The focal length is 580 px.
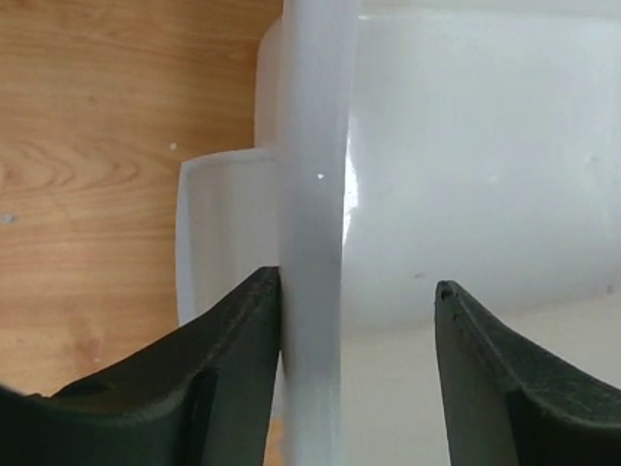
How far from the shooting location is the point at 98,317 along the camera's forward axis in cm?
30.7

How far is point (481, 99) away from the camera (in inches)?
12.51

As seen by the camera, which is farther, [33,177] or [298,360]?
[33,177]

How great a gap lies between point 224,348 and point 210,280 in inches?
8.43

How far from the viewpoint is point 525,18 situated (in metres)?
0.308

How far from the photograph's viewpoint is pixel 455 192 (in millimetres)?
331

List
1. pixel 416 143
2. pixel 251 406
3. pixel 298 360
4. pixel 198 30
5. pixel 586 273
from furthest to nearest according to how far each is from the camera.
pixel 586 273
pixel 416 143
pixel 198 30
pixel 298 360
pixel 251 406

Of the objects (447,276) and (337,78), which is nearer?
(337,78)

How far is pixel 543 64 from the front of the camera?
1.057 ft

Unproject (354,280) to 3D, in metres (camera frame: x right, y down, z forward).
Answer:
(0.025, 0.027, 0.324)

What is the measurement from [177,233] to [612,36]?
0.280 meters

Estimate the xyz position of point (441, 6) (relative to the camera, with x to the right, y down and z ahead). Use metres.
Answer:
(0.069, -0.119, 0.293)

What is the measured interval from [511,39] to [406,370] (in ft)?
0.637

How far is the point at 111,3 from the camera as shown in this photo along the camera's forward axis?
26.8 cm

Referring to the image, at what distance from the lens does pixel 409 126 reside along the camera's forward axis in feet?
1.021

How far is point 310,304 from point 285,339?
0.012 m

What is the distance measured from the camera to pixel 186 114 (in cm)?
29.0

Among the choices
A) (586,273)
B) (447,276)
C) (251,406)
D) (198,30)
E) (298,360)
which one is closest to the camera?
(251,406)

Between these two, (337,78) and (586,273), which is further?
(586,273)

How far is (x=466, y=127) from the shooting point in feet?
1.052

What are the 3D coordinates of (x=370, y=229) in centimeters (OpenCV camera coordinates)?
(3.4, -0.2, 32.1)

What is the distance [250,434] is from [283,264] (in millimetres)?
38

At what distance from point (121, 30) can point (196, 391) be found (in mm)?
237
